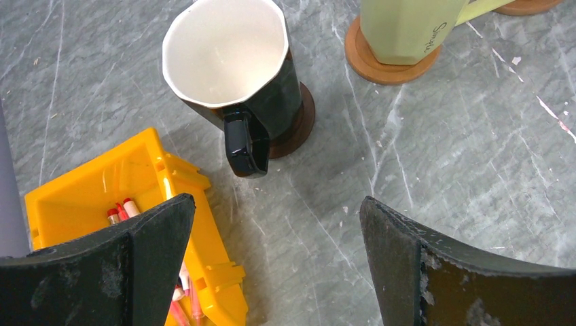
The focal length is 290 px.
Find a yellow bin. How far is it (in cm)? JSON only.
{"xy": [138, 172], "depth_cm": 25.6}
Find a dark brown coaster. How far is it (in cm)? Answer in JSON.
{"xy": [284, 144], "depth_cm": 27.4}
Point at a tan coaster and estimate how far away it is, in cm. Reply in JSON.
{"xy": [382, 74], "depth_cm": 27.6}
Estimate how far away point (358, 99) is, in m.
0.28
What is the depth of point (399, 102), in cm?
27.3
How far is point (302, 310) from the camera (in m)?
0.24
